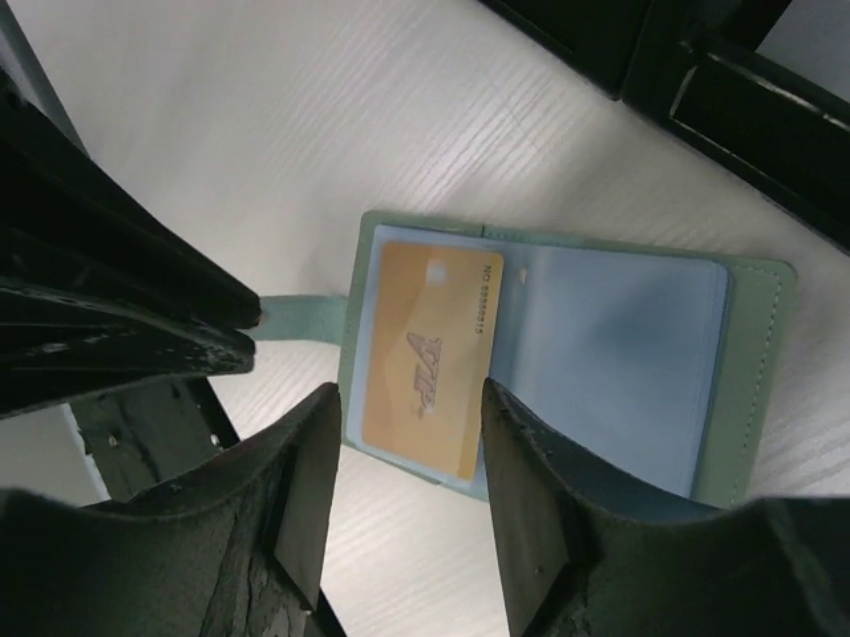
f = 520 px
The correct sideways move for the gripper to line up with the card holder at (757, 288) is to the right.
Taking the card holder at (757, 288) as reference, the gold card appears on the left side in the photo.
